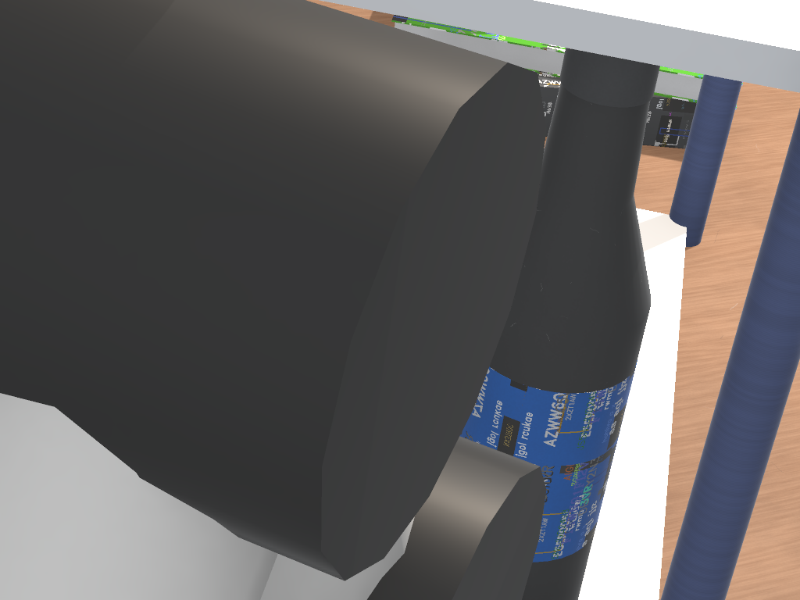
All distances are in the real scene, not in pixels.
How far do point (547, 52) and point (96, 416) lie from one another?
2.476 feet

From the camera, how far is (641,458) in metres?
0.746

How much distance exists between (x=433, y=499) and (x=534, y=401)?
0.653ft

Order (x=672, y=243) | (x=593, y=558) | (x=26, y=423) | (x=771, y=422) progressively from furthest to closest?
(x=672, y=243) > (x=593, y=558) > (x=771, y=422) > (x=26, y=423)

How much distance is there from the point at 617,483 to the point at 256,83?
0.492 m

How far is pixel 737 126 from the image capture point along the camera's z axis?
1.054m

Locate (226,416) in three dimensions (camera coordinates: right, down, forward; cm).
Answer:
(-2.6, 1.7, 25.8)

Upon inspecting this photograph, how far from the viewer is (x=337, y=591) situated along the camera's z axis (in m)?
0.364

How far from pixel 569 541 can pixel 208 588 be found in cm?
34.4

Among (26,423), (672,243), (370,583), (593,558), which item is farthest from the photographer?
(672,243)

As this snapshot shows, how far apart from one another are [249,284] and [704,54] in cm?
24.7

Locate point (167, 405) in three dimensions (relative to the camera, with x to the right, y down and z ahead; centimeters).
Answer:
(-3.5, 1.6, 26.2)

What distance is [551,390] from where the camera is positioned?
57.9 centimetres

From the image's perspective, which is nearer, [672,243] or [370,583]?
[370,583]

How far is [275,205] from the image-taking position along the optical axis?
9.98 inches

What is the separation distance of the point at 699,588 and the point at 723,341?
1.041ft

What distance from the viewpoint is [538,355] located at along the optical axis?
573 millimetres

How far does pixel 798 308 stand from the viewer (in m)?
0.493

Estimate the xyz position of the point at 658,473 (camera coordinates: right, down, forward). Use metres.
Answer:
(0.109, 0.074, 0.739)

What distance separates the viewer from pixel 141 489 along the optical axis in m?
0.278

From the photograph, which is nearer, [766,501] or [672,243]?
[766,501]

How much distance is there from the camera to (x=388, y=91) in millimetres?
261

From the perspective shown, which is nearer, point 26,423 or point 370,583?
point 26,423
